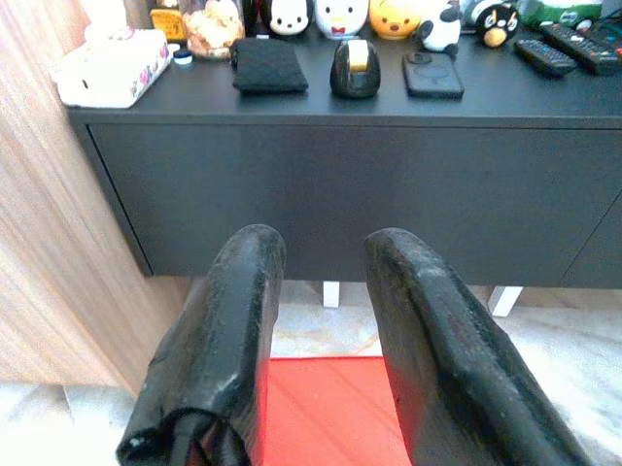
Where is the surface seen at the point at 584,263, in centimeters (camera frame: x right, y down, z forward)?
(49.7, 6.7, 69.8)

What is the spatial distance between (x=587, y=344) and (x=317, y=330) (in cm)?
63.4

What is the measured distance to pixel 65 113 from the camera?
55.6 centimetres

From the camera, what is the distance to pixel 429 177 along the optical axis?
1.931 feet

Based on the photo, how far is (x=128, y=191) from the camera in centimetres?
63.3

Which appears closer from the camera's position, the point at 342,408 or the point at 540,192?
the point at 342,408

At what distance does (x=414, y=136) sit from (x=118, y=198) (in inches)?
18.76

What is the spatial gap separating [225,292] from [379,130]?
0.511m

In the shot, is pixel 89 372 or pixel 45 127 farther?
pixel 89 372

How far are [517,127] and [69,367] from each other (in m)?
0.835

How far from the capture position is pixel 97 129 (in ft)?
1.833

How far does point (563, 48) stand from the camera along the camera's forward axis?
0.684 metres

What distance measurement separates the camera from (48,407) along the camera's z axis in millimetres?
834

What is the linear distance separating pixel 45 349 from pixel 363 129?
63.8 cm

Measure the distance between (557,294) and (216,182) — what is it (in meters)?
0.919

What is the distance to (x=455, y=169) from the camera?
577 millimetres

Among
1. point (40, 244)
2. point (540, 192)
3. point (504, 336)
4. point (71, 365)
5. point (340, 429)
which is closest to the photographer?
point (504, 336)

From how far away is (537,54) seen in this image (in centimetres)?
63.8

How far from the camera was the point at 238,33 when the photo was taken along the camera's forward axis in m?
0.690

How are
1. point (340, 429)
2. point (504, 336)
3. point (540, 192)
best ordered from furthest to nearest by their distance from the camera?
point (540, 192) > point (340, 429) > point (504, 336)

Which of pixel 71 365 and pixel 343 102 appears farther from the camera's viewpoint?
pixel 71 365

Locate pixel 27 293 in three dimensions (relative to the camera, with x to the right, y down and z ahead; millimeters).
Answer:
(-391, 94, 547)

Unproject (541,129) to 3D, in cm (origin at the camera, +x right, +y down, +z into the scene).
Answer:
(31.7, -13.2, 52.9)
